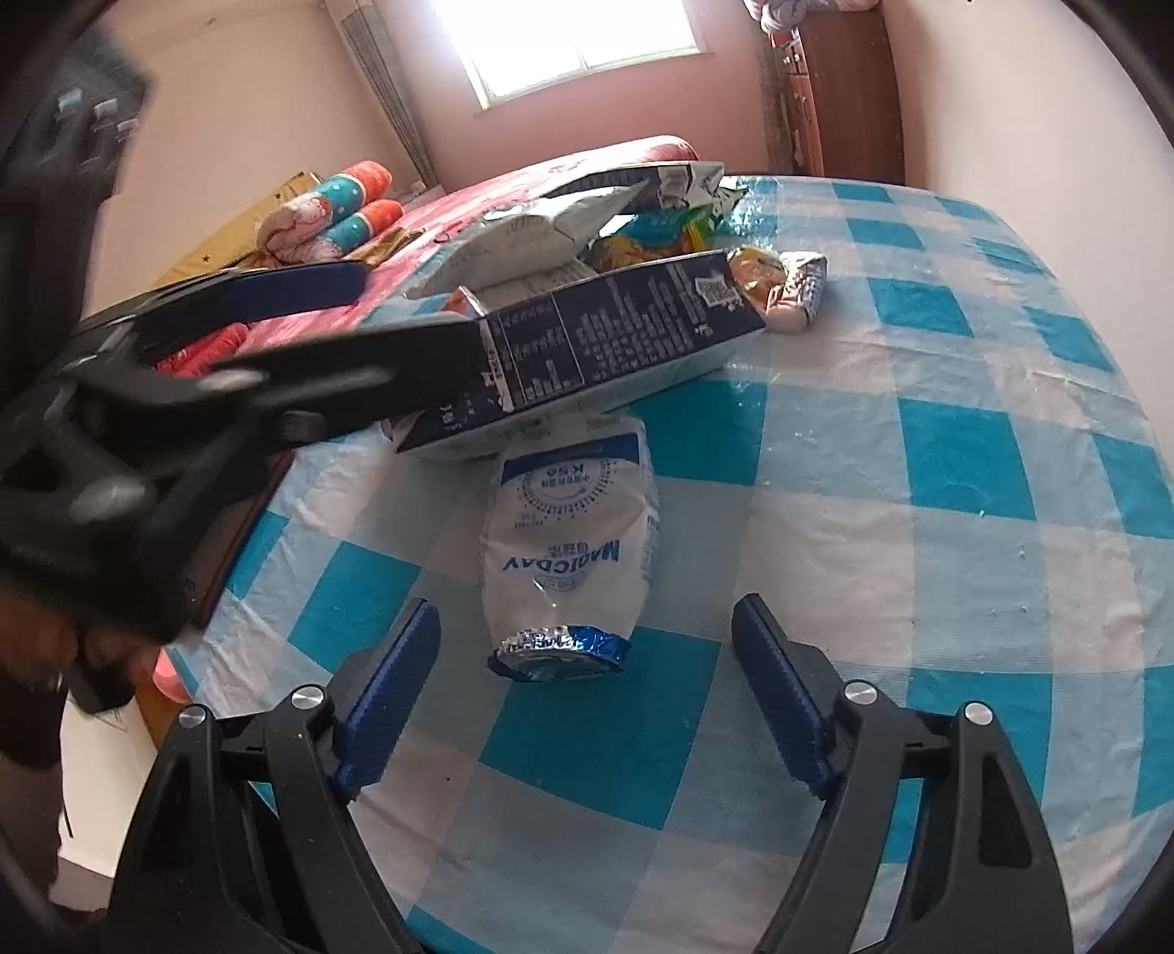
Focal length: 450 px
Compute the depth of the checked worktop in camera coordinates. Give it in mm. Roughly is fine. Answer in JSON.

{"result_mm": 135}

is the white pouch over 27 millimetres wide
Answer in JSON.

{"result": true}

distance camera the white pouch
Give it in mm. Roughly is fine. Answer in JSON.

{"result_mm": 131}

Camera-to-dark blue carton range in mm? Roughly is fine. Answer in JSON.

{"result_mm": 139}

